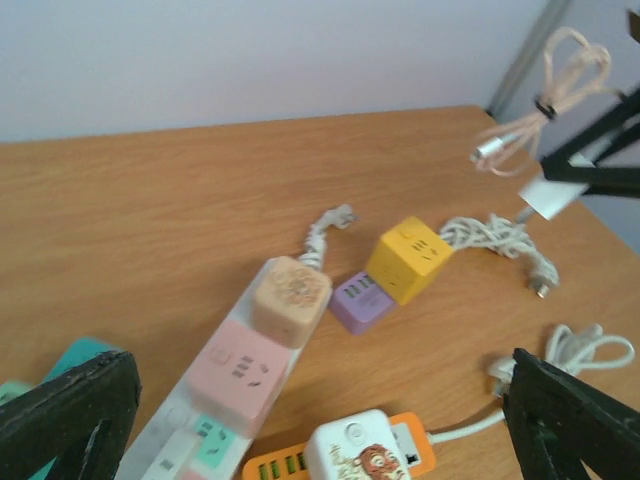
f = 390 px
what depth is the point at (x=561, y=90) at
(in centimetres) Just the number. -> 21.4
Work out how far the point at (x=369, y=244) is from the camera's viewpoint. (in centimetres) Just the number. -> 51.0
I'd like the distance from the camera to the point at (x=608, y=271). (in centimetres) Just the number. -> 56.2
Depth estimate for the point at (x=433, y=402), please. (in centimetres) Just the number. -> 38.9
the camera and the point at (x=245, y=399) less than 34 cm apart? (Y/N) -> Y.
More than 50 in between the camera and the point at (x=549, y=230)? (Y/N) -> N.
